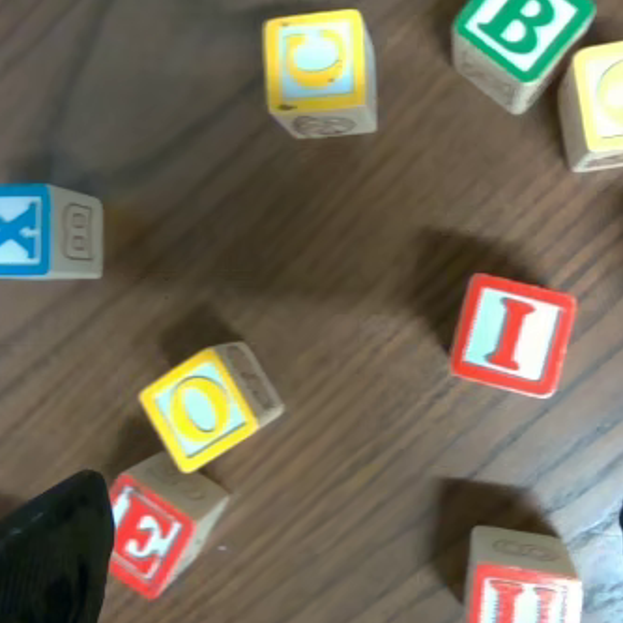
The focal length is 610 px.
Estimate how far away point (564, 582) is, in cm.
17.1
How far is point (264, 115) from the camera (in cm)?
21.7
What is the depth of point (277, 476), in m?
0.214
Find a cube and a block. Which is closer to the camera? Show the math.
Cube: pixel (526, 17), depth: about 17.4 cm
Block: pixel (34, 232), depth: about 19.7 cm
Comparison: 17.4 < 19.7
Closer: cube
